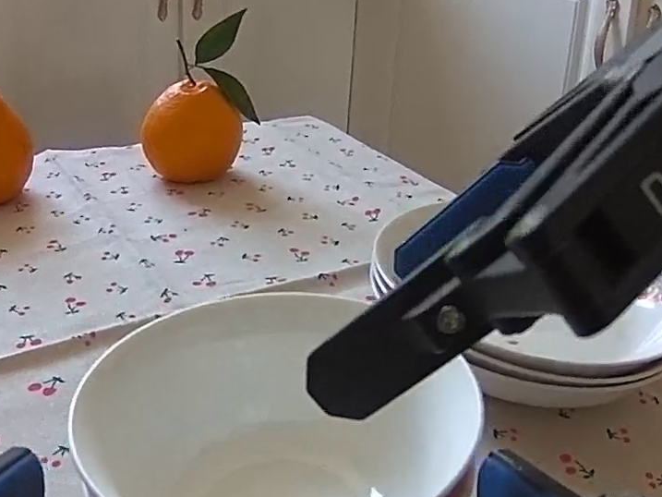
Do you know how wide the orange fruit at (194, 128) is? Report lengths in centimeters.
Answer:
8 centimeters
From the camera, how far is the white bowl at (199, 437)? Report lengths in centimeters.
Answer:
21 centimeters
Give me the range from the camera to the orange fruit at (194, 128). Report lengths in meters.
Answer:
0.51 meters
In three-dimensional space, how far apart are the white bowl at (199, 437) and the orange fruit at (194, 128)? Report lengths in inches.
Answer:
14 inches
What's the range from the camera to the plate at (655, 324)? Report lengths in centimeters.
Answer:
33 centimeters
